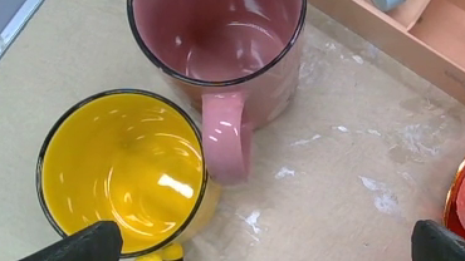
Printed on a clear overhead transparency and flipped over, which side of the yellow mug at (122, 157) would the pink mug at (216, 1) show up on, right or left?
left
Poking the pink mug at (216, 1) so it drifts toward the yellow mug at (122, 157): right or left side, as the camera sees it?
right
In pixel coordinates where y counts downward from the top row, which of the pink mug at (216, 1) or the yellow mug at (122, 157) has the smaller y value?
the pink mug
